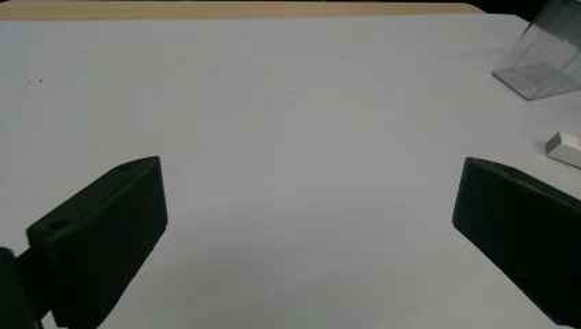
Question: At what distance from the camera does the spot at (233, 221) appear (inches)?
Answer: About 7.8 inches

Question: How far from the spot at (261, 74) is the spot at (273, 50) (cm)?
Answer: About 5.3 centimetres

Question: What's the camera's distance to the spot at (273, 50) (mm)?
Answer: About 341 millimetres

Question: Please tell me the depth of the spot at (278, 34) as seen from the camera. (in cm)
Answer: About 36.4 centimetres

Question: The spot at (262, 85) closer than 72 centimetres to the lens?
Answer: Yes

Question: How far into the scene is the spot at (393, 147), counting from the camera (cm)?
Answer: About 27.1 centimetres

